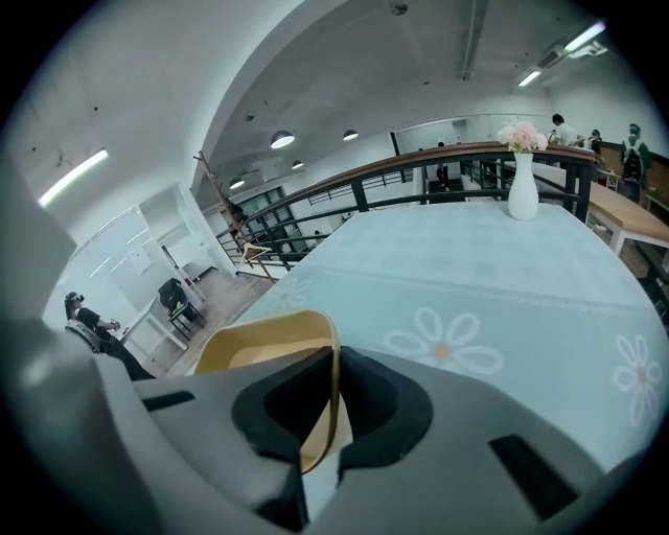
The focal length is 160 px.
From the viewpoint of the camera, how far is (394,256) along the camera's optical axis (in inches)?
15.66

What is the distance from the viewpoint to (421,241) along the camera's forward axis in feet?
1.34

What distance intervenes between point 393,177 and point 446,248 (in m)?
7.05

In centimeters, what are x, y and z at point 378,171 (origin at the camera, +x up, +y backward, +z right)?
(54.4, -77.3, 23.2)

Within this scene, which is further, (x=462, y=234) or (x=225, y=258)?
(x=225, y=258)

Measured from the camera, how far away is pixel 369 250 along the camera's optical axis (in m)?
0.47

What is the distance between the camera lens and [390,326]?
9.54 inches

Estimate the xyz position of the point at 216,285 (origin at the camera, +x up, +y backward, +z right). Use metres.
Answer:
(-0.352, -3.186, -2.799)

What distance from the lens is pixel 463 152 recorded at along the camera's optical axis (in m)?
0.49

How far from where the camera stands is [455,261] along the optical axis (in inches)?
11.79

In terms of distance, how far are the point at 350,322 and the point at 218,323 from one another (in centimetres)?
234.9

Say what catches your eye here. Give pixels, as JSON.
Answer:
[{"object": "tan container", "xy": [267, 351]}, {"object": "pale blue flower-print table", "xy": [490, 273]}]

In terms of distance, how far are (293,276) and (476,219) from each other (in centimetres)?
62.5

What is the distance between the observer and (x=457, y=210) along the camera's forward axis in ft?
1.62

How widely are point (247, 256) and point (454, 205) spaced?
1.81m

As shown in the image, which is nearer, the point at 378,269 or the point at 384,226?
the point at 378,269

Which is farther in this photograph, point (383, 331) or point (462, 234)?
point (462, 234)

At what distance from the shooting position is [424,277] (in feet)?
0.98
